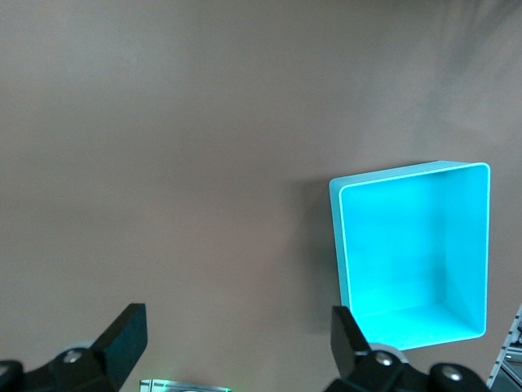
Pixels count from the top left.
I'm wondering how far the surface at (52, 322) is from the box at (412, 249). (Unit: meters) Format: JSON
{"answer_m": 0.734}
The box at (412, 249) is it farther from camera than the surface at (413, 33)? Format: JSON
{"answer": true}
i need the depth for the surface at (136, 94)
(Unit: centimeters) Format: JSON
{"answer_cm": 52.9}
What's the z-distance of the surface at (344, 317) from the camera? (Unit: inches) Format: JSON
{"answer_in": 5.2}
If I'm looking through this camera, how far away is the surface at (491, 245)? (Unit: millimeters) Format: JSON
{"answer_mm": 635}
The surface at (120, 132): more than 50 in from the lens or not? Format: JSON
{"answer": false}
